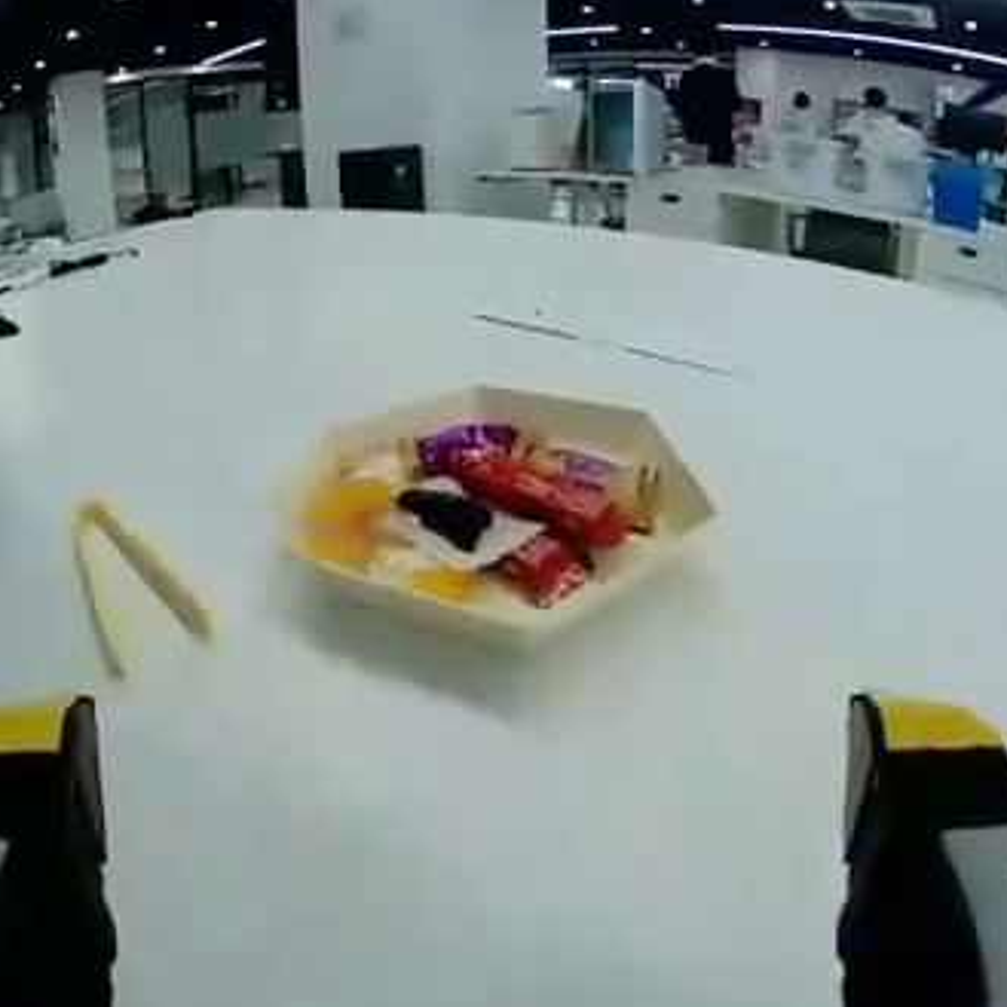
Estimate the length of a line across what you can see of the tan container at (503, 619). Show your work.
True size ~ 19.6 cm
Edges: (300, 485), (684, 544)
Size in the image = sqrt((684 - 300)**2 + (544 - 485)**2) = 389 px
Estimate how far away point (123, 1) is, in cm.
402.6
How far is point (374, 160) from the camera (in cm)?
290.3
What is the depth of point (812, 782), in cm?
17.9
